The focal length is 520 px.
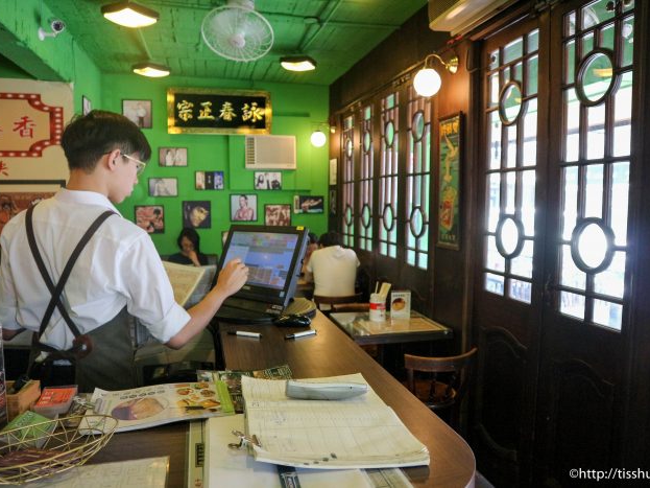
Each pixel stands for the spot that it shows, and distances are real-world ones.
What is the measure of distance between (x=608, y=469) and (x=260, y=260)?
1.67 metres

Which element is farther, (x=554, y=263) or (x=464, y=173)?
(x=464, y=173)

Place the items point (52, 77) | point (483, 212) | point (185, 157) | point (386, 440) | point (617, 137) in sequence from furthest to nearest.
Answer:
point (185, 157)
point (52, 77)
point (483, 212)
point (617, 137)
point (386, 440)

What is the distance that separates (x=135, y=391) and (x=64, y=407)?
0.17m

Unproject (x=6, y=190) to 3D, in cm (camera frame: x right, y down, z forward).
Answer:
(-276, -46, 456)

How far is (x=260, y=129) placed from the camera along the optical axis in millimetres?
6415

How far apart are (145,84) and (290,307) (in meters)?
4.79

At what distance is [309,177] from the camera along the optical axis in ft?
21.9

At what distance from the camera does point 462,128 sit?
320cm

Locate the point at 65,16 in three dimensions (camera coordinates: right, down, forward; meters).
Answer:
(-2.07, -1.81, 4.18)

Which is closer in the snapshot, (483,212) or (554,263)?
(554,263)

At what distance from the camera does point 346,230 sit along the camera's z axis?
6008 millimetres

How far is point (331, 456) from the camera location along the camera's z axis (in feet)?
3.06

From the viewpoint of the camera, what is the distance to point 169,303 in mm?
1445

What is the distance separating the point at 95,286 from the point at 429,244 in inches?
106

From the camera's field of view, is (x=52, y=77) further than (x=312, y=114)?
No

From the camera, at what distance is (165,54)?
533cm

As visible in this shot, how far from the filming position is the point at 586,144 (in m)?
2.26

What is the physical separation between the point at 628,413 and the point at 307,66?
13.4 ft

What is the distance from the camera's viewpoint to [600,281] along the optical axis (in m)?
2.16

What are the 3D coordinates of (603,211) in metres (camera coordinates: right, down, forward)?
(1.16, -0.13, 2.14)

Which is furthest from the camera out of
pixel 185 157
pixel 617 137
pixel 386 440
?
pixel 185 157

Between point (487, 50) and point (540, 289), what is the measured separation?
1455 mm
